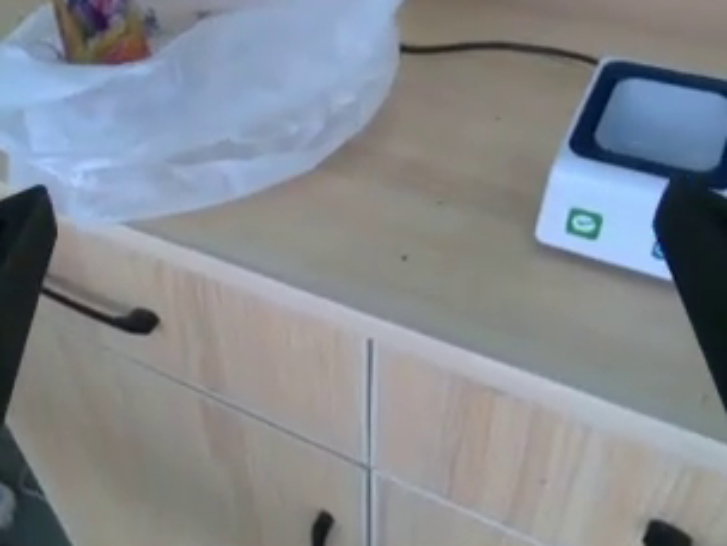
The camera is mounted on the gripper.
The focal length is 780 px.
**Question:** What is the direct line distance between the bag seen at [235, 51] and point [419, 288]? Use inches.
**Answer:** That's roughly 6.3 inches.

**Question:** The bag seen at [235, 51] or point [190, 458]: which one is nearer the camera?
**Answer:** The bag seen at [235, 51].

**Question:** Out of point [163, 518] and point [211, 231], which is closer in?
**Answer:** Point [211, 231], I think.

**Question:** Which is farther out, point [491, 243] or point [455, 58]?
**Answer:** I think point [455, 58].

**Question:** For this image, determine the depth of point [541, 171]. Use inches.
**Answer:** Looks like 18.3 inches.

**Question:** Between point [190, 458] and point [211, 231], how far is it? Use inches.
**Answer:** About 10.5 inches apart.

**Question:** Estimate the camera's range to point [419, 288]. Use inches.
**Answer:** Approximately 16.1 inches.

